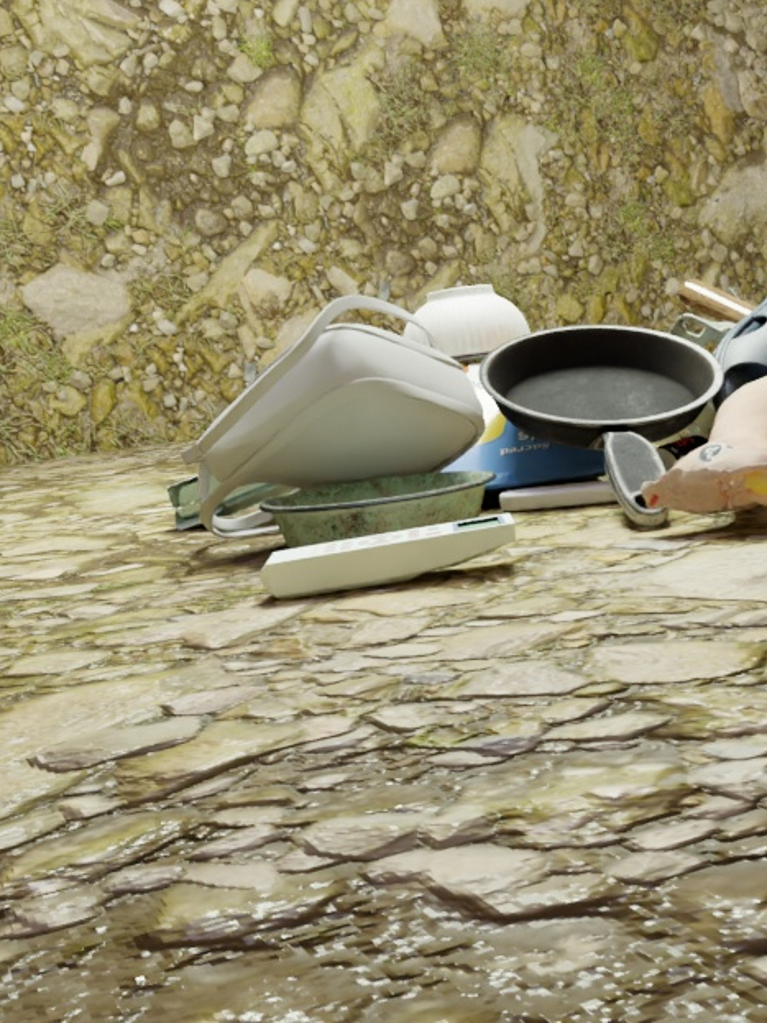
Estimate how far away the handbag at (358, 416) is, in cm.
108.9
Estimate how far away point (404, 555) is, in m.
0.83
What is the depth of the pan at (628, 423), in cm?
108.8
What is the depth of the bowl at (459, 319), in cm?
133.2
